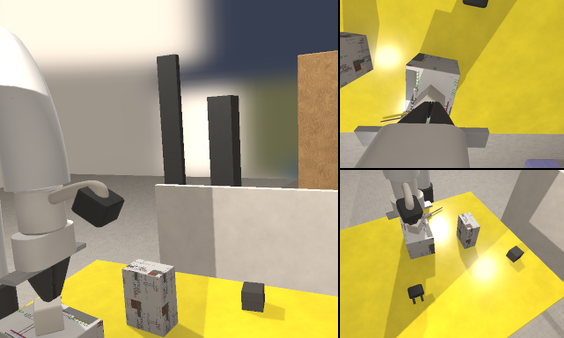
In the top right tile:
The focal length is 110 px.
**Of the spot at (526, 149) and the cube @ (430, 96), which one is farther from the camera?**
the spot at (526, 149)

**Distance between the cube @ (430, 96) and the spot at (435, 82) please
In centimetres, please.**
approx. 3.2 cm

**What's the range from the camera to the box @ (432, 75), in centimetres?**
approx. 16.8 cm

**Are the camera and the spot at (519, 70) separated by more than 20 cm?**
yep

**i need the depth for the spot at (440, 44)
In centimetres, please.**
approx. 22.3 cm

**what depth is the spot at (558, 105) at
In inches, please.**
approx. 11.9 in

